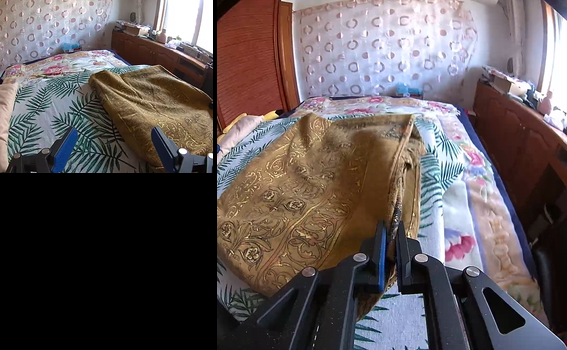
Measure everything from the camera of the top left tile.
**am i right that the wooden cabinet at pixel (153, 50) is further from camera than the floral blanket at pixel (58, 65)
True or false?**
true

**am i right that point (56, 50) is further from camera than point (59, 12)
True or false?**
true

**am i right that point (36, 35) is further from camera than point (82, 43)
True or false?**
false

**am i right that point (93, 135) is further from camera than point (99, 53)
True or false?**
false

